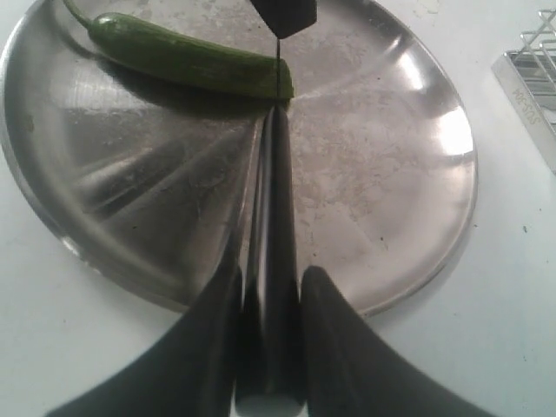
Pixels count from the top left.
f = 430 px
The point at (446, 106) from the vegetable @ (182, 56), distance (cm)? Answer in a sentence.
I'd say 17 cm.
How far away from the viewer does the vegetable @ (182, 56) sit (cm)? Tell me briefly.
Depth: 22 cm.
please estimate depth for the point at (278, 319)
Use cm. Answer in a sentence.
The camera is 11 cm from the point at (278, 319).
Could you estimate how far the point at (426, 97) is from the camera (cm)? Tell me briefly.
28 cm or so.
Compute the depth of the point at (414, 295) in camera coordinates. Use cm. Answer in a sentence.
The depth is 21 cm.
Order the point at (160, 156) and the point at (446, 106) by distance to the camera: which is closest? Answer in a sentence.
It's the point at (160, 156).
